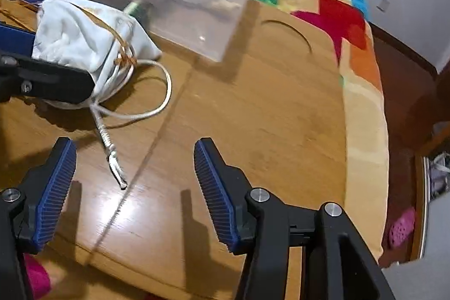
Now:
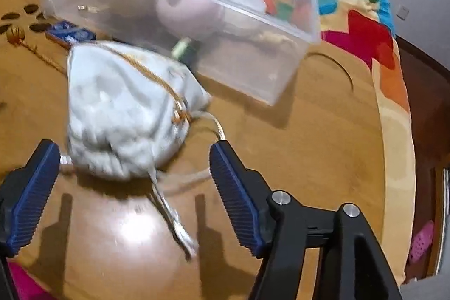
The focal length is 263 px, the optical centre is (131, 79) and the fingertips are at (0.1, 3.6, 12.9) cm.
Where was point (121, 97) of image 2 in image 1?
[78, 41]
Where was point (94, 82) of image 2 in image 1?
[59, 25]
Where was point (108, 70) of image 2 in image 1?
[69, 17]
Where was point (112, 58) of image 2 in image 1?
[70, 7]
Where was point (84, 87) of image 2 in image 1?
[50, 28]
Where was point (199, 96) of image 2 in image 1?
[147, 47]
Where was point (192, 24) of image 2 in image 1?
out of view
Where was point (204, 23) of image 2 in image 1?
out of view
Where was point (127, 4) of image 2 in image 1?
out of view
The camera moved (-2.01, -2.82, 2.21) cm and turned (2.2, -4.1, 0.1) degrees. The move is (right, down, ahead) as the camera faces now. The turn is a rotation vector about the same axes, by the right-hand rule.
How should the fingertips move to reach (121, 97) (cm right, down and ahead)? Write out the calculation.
In image 1: (78, 41)
Lens distortion: small
With the camera's turn undone = (78, 41) rotated by (-2.2, 4.1, -0.1) degrees = (97, 52)
Disparity in y = 52 - 97 = -45 px
Pixels from centre = 52 - 79 = -27 px
Depth = (focal length * move down - pixels from centre * move ahead) / disparity = (263 * (-2.82) - (-27) * 2.21) / (-45) = (-741.66 - (-59.67)) / (-45) = -681.99 / (-45) = 15.2 cm
Right of the camera = (x - centre x) * depth / focal length = (121 - 131) * 15.2 / 263 = -0.6 cm
Down from the camera = (y - centre y) * depth / focal length = (97 - 79) * 15.2 / 263 = 1.0 cm
Offset = (right, down, depth) - fingertips = (-0.6, 1.0, 15.2) - (0.1, 3.6, 12.9) = (-0.7, -2.6, 2.3) cm
Between the fingers? no
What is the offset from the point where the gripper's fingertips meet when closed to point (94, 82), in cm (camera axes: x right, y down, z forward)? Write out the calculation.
In image 1: (59, 25)
Lens distortion: small
With the camera's turn undone = (59, 25) rotated by (-2.2, 4.1, -0.1) degrees = (79, 36)
Disparity in y = 36 - 82 = -46 px
Pixels from centre = 36 - 79 = -43 px
Depth = (focal length * move down - pixels from centre * move ahead) / disparity = (263 * (-2.82) - (-43) * 2.21) / (-46) = (-741.66 - (-95.03)) / (-46) = -646.63 / (-46) = 14.1 cm
Right of the camera = (x - centre x) * depth / focal length = (94 - 131) * 14.1 / 263 = -2.0 cm
Down from the camera = (y - centre y) * depth / focal length = (82 - 79) * 14.1 / 263 = 0.2 cm
Offset = (right, down, depth) - fingertips = (-2.0, 0.2, 14.1) - (0.1, 3.6, 12.9) = (-2.1, -3.4, 1.2) cm
Between the fingers? no
